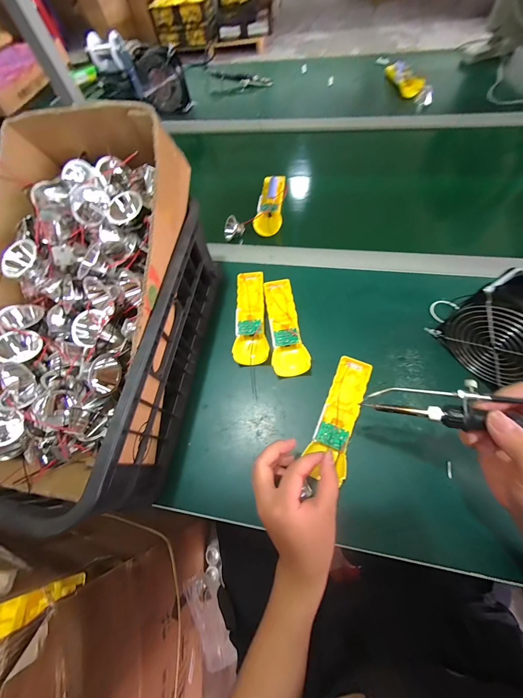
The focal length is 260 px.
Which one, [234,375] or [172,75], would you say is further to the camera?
[172,75]

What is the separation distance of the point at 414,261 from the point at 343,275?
136mm

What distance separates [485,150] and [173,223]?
0.967 m

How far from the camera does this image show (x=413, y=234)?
1179 mm

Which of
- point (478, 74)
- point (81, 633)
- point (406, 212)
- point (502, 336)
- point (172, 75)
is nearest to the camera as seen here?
point (502, 336)

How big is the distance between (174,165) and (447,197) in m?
1.067

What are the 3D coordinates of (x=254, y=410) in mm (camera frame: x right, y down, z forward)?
(-10, 87, 368)

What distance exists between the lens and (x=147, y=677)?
1.385ft

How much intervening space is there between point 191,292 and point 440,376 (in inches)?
14.47

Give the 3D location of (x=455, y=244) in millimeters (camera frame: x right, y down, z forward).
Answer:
(780, -420, 1047)

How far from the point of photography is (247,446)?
350 mm

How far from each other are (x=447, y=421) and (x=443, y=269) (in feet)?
1.092

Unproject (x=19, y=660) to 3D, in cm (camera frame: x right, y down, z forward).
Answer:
(-23.3, 30.0, 25.0)

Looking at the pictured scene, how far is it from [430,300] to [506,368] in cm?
14.6

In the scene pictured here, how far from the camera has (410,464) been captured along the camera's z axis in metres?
0.326

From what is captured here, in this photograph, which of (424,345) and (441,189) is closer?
(424,345)

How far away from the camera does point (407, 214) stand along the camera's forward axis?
114.2cm

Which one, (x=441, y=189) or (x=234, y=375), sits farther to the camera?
(x=441, y=189)

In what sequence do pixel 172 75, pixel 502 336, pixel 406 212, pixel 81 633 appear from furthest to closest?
pixel 406 212, pixel 172 75, pixel 81 633, pixel 502 336

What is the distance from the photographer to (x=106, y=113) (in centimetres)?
28.8

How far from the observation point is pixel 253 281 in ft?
1.451

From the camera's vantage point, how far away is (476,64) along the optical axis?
2.341 ft

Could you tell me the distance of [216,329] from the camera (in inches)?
16.43
